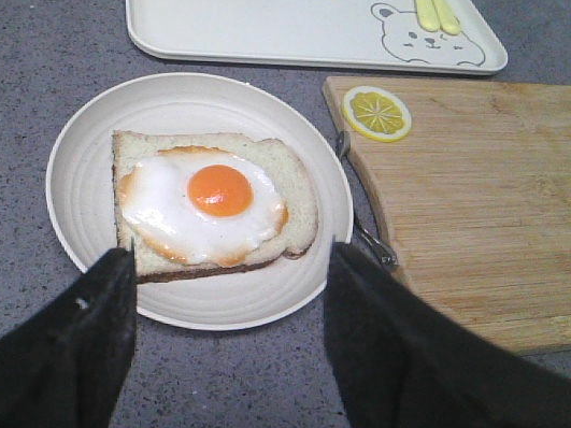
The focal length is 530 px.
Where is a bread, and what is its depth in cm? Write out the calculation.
Location: (272, 155)
Opposite edges: (114, 207), (316, 207)
Apparent size = 316 − 114 = 202 px
True size ≈ 13.4 cm
Depth = focal length × true size / apparent size = 530 × 13.4 / 202 = 35.2 cm
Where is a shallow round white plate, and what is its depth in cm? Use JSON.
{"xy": [165, 103], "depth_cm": 39.7}
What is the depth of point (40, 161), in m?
0.35
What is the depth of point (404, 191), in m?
0.39
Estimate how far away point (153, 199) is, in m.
0.32
